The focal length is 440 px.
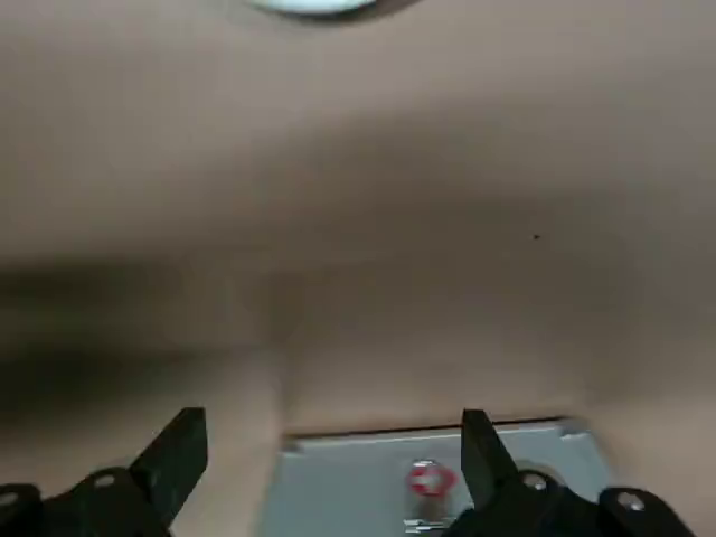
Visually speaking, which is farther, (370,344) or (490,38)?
(370,344)

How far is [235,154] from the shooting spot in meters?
0.27

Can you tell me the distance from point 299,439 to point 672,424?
29.7cm

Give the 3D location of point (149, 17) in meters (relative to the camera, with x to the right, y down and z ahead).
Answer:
(-0.116, -0.143, 0.238)

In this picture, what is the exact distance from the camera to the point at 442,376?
0.33m

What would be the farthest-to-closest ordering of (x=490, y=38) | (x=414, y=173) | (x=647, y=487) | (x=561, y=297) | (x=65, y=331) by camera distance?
(x=647, y=487) > (x=65, y=331) > (x=561, y=297) > (x=414, y=173) > (x=490, y=38)

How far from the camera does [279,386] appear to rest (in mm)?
344

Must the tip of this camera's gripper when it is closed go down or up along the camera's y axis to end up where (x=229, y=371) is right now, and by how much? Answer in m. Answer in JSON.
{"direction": "down", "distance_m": 0.026}

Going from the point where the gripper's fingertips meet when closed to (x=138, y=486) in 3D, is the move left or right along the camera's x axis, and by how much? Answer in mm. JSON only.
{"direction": "left", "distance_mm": 45}

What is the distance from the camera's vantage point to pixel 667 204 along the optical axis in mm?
266

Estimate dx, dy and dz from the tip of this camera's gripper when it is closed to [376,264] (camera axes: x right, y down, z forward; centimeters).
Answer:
(1.9, -5.8, 13.9)

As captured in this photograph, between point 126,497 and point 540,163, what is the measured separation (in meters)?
0.26

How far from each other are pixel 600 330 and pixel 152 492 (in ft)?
0.98

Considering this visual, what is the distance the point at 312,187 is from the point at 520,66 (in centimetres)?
13.8

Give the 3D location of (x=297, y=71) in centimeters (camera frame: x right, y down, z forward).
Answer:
(-3.6, -11.6, 24.5)

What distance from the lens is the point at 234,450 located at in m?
0.38

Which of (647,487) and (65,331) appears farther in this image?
(647,487)

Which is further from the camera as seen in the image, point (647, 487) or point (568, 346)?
point (647, 487)

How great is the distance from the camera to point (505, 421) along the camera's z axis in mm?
347

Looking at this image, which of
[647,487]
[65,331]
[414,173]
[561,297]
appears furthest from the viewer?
[647,487]

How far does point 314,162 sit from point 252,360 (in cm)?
16.1

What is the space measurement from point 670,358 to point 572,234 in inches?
5.13

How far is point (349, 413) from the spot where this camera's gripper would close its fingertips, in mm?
206

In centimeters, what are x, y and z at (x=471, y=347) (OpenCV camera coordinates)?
(8.2, 5.3, 31.9)

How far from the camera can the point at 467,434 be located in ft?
0.42

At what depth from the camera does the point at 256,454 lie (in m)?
0.38

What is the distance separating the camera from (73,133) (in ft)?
0.88
